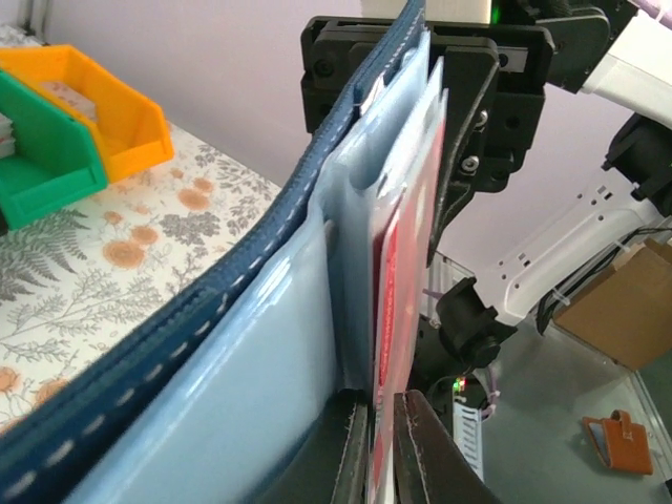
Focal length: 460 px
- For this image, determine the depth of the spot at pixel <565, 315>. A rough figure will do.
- 87 centimeters.
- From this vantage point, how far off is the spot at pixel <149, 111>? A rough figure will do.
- 60 centimeters.
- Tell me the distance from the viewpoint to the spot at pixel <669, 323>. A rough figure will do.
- 83 centimeters.
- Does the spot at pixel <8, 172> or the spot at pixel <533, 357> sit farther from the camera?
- The spot at pixel <533, 357>.
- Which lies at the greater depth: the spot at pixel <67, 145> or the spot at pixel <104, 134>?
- The spot at pixel <104, 134>.
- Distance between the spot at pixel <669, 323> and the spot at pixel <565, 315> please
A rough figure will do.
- 20 centimeters.
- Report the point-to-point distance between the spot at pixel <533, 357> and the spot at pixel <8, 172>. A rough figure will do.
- 79 centimeters.
